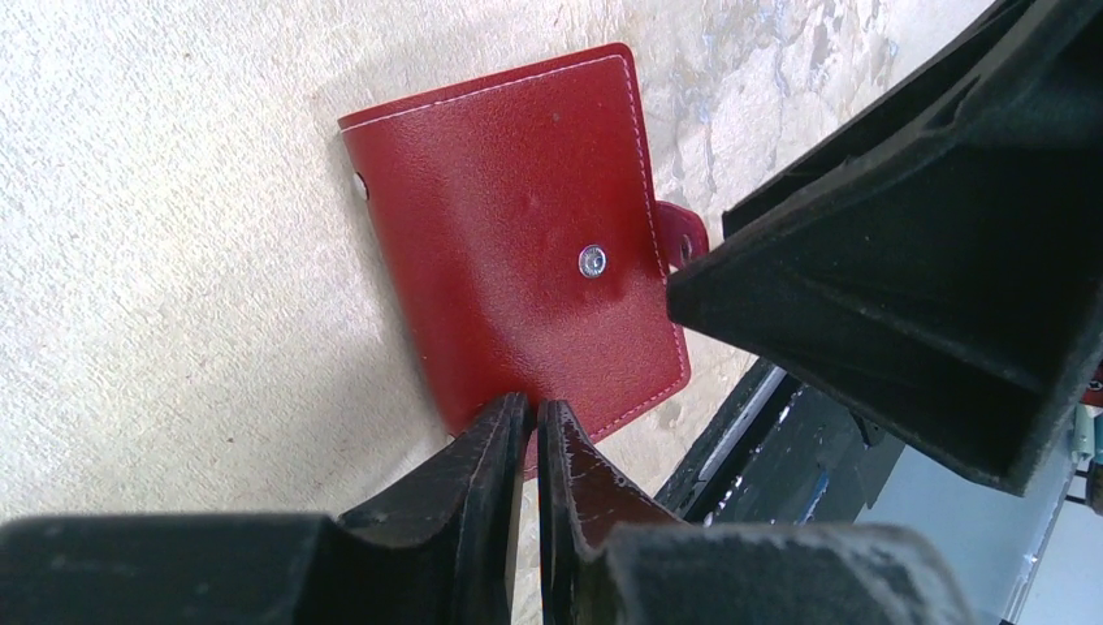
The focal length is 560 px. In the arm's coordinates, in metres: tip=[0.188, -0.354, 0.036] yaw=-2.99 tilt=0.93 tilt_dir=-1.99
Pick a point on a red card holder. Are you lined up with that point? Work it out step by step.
Red card holder: at (504, 166)
Spot straight below the gripper: (522, 404)
Error right in the picture ≈ -0.009 m
Error up in the picture ≈ 0.061 m
Picture right, in the arm's axes = (cos(yaw), sin(yaw)) = (cos(-2.99), sin(-2.99)) = (-0.989, -0.151)
Picture up, in the arm's axes = (-sin(yaw), cos(yaw)) = (0.151, -0.989)
Move = error right × picture right + error up × picture up = -0.009 × (-0.989, -0.151) + 0.061 × (0.151, -0.989) = (0.018, -0.059) m
Target = tip + move = (0.188, -0.354) + (0.018, -0.059) = (0.206, -0.413) m
Length of the move = √(0.018² + (-0.059)²) = 0.062 m
Lined up (within 0.02 m)? 0.062 ≥ 0.02, so no
